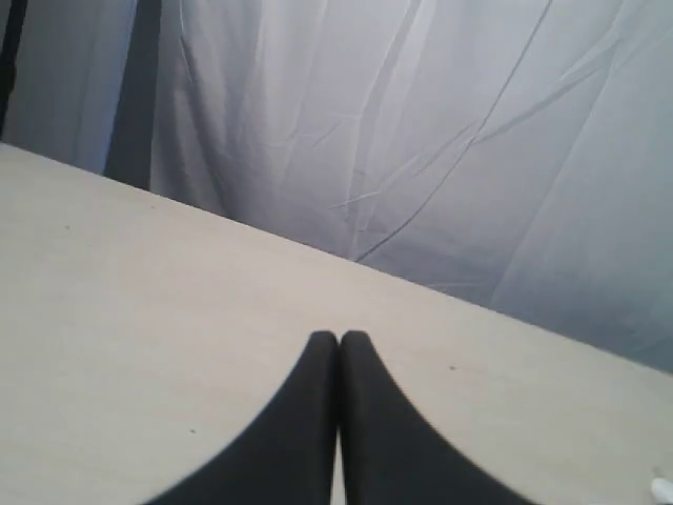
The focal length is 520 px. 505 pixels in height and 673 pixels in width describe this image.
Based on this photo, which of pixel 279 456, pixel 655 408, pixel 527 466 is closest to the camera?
pixel 279 456

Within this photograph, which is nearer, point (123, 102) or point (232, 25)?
point (232, 25)

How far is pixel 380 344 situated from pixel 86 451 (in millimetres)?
310

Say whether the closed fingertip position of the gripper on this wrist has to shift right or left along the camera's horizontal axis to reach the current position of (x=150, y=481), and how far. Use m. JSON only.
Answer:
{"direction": "left", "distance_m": 0.114}

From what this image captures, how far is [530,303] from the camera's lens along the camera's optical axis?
882 mm

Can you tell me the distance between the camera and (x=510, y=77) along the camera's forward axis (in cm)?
76.1

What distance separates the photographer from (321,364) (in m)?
0.10

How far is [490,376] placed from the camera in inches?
22.97

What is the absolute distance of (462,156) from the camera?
2.639 feet

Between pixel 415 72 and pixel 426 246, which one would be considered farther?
pixel 426 246

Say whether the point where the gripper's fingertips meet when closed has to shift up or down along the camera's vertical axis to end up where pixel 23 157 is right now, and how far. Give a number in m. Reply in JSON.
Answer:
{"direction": "up", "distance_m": 0.122}

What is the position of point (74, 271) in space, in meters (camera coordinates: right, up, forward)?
(-0.240, -0.040, 0.480)

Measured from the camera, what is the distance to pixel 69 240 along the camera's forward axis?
0.52m

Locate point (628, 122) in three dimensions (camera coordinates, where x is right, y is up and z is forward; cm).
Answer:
(43.0, 15.6, 76.6)

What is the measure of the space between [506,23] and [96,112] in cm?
75.6

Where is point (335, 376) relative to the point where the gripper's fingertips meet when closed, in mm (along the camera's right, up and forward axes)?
(-1, 5, -26)

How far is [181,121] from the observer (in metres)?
0.91

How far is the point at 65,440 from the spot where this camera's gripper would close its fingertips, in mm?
282

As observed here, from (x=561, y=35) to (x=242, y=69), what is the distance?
0.47m

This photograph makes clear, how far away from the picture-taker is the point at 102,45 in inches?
37.42

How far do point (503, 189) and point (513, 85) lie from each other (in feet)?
0.52

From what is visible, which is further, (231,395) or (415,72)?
(415,72)

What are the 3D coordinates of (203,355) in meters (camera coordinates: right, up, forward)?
(-0.111, -0.107, 0.439)

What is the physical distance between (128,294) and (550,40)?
64.6 centimetres

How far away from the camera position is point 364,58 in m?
0.77

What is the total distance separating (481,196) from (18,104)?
81.4cm

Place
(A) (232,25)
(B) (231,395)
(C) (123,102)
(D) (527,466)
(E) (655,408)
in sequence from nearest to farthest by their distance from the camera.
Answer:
(B) (231,395) → (D) (527,466) → (E) (655,408) → (A) (232,25) → (C) (123,102)
